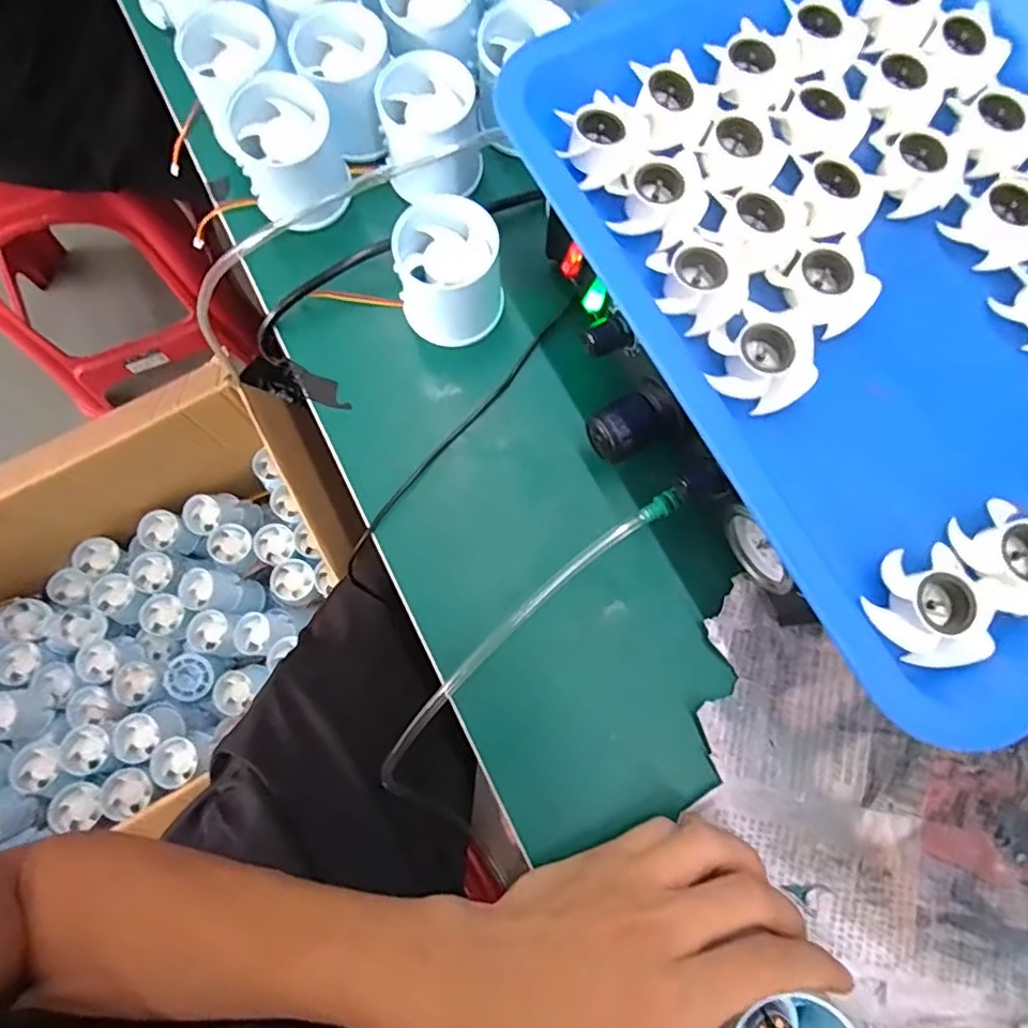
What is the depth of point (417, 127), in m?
0.310
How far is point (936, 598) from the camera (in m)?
0.218
